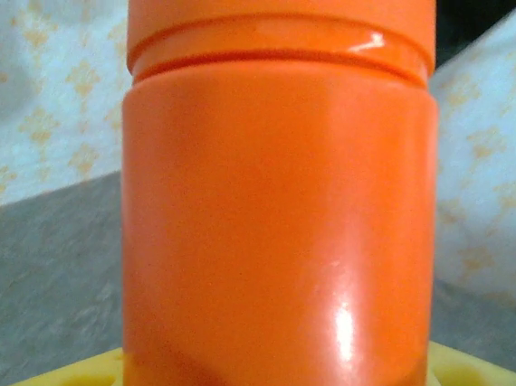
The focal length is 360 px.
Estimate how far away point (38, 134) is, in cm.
48.2
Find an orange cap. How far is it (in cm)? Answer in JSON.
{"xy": [346, 23], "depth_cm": 4.9}
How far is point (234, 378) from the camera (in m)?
0.050
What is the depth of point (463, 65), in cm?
52.9
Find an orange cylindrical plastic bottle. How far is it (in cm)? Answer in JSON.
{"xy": [280, 117], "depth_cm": 4.8}
